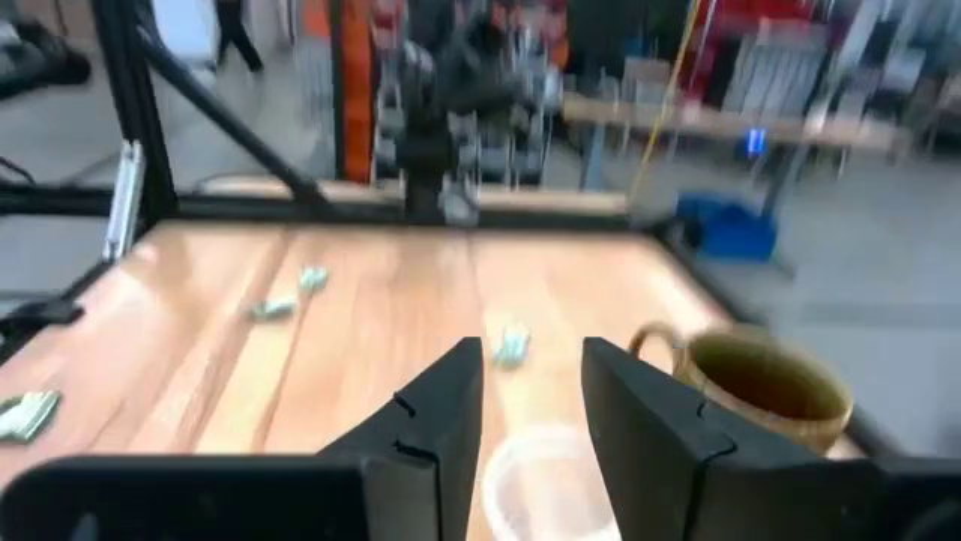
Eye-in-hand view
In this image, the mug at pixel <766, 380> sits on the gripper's right.
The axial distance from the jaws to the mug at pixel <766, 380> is 198 millimeters.
